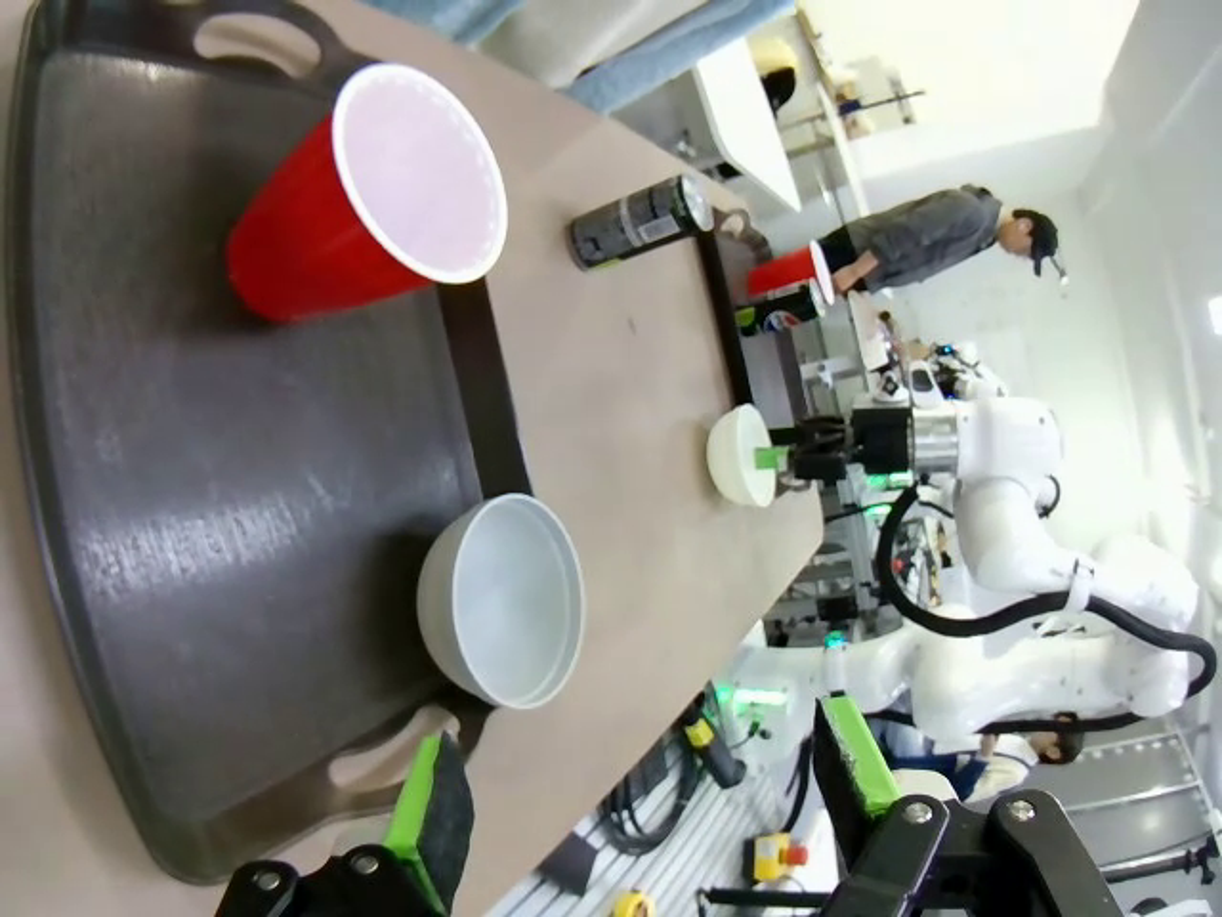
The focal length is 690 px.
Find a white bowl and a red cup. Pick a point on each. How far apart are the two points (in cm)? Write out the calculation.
White bowl: at (499, 593), depth ≈ 40.5 cm
Red cup: at (346, 195), depth ≈ 21.8 cm
Offset in the image plane ≈ 17.0 cm
Depth offset = 40.5 − 21.8 = 18.7 cm
Distance = √(offset in the image plane² + depth offset²) = √(17.0² + 18.7²) = 25.3 cm
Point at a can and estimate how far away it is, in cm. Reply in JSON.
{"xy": [669, 211], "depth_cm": 51.3}
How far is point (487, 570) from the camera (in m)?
0.400
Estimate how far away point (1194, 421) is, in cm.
275.2
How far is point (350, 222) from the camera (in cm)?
22.4
